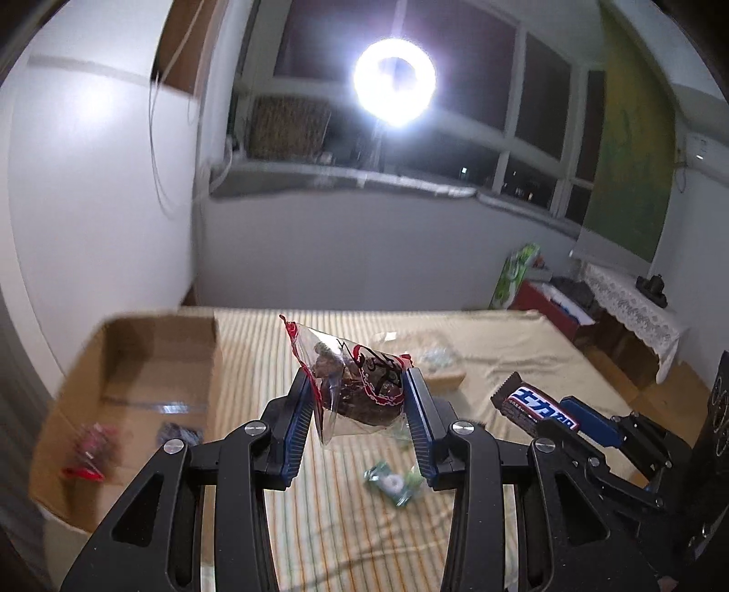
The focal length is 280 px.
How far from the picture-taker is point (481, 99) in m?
1.278

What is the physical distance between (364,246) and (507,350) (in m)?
0.536

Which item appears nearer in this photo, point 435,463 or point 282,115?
point 435,463

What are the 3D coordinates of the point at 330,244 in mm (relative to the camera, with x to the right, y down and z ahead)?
(-86, -171, 806)

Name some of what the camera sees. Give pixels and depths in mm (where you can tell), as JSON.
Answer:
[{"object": "clear bag", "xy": [423, 355]}, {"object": "striped bedspread", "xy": [364, 537], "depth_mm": 165}, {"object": "green-and-white candy", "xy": [391, 482], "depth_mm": 214}, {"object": "open cardboard box", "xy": [136, 364], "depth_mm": 259}, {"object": "red-wrapped snack", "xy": [91, 450]}]

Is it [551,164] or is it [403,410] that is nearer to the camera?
[403,410]

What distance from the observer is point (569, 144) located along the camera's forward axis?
1.450 m

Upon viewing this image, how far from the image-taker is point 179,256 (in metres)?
0.586

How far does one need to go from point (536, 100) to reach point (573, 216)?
3.227 ft

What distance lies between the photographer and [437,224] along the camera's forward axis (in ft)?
2.769

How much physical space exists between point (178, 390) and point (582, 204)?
8.614 feet

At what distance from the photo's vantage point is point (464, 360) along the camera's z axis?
0.386 meters

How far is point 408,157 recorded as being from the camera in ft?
4.619

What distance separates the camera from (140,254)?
0.389 metres

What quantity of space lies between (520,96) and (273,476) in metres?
2.165

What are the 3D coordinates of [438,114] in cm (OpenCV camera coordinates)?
(45.2, -107.8, 129.3)

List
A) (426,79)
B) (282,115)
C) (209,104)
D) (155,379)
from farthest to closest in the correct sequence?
1. (282,115)
2. (426,79)
3. (209,104)
4. (155,379)

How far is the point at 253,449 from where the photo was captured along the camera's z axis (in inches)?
2.68
